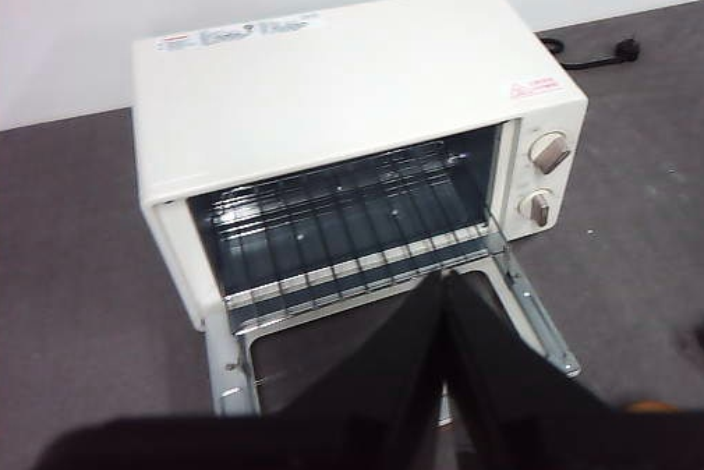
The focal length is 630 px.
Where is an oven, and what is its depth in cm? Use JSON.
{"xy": [338, 155], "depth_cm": 47.9}
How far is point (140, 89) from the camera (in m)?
0.524
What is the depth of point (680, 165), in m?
0.785
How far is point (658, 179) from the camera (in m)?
0.766
